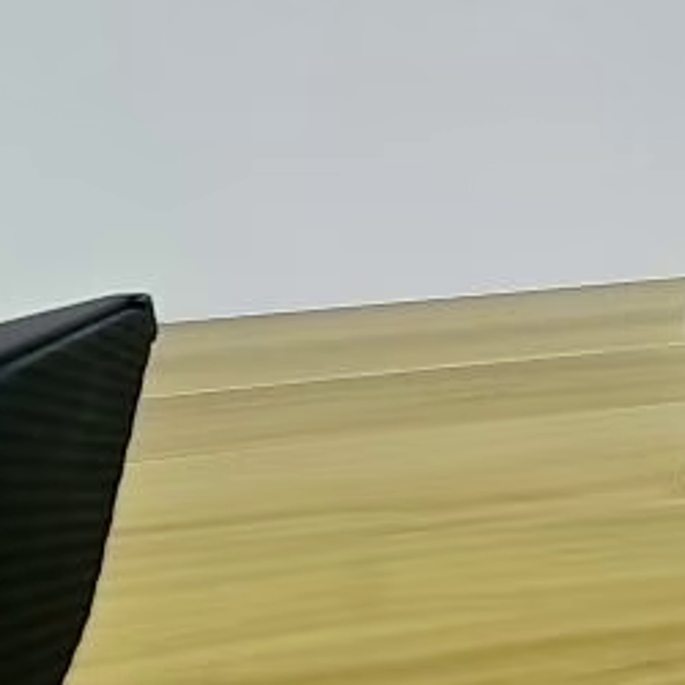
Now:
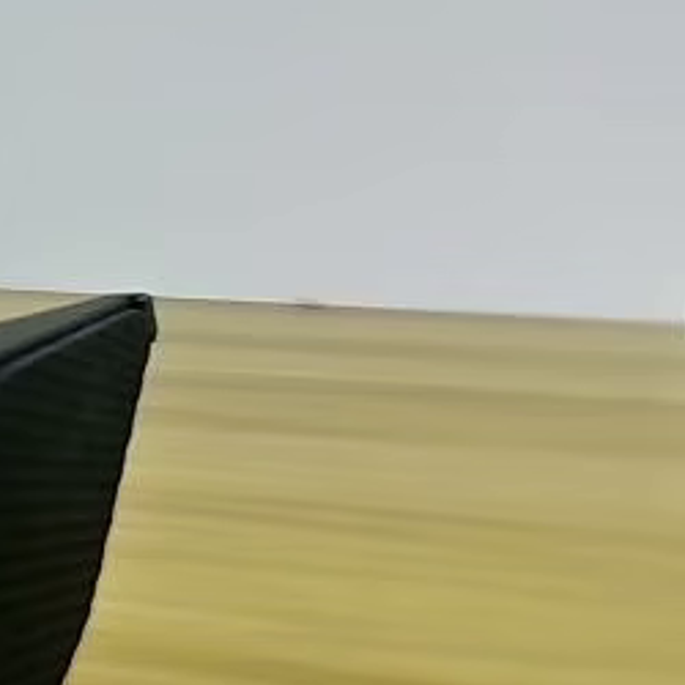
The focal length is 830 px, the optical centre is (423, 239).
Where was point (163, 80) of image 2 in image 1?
out of view
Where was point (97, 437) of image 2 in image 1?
on the gripper
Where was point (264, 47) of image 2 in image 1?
out of view
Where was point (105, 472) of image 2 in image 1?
on the gripper
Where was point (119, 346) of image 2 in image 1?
on the gripper
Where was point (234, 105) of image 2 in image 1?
out of view
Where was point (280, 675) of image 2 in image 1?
out of view
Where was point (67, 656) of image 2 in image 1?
on the gripper
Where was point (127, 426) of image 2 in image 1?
on the gripper
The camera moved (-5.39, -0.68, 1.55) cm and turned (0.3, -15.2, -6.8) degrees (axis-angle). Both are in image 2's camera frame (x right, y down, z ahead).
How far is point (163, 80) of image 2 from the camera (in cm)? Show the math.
Match in image 1: out of view, so can't triangulate
Depth ~ 72.3 cm
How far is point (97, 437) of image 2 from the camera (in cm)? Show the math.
Match in image 1: it moves with the camera, so can't triangulate
Depth ~ 8.8 cm
